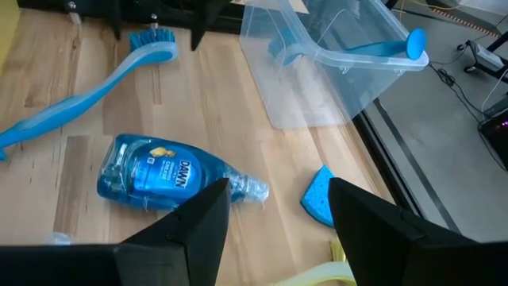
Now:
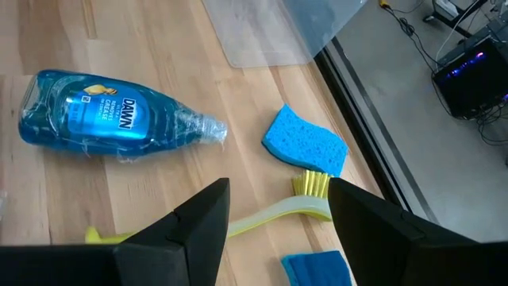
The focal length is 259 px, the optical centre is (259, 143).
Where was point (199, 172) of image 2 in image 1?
[240, 230]
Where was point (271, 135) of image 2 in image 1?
[310, 196]
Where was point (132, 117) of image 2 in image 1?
[186, 177]
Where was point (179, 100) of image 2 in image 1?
[228, 162]
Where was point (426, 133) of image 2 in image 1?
[476, 189]
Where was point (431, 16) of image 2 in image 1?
[473, 66]
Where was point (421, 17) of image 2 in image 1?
[462, 67]
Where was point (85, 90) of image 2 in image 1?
[150, 153]
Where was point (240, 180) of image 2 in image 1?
[279, 239]
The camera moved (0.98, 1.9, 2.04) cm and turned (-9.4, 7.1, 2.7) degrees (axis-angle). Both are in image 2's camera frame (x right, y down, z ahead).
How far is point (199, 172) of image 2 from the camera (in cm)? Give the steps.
Same point in image 1: (240, 230)
Lens distortion: small
With the camera's turn undone = (240, 230) rotated by (9.4, -7.1, -2.7) degrees = (212, 187)
Parallax in y = 187 - 172 = 15 px
Pixels from centre = 187 - 143 = 44 px
Depth = (focal length * move down - pixels from centre * move ahead) / parallax = (259 * 1.9 - 44 * 2.04) / 15 = (492.1 - 89.76) / 15 = 402.34 / 15 = 26.8 cm
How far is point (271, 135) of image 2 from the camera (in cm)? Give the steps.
Same point in image 1: (310, 196)
Lens distortion: small
With the camera's turn undone = (310, 196) rotated by (9.4, -7.1, -2.7) degrees = (278, 151)
Parallax in y = 151 - 135 = 16 px
Pixels from centre = 151 - 143 = 8 px
Depth = (focal length * move down - pixels from centre * move ahead) / parallax = (259 * 1.9 - 8 * 2.04) / 16 = (492.1 - 16.32) / 16 = 475.78 / 16 = 29.7 cm
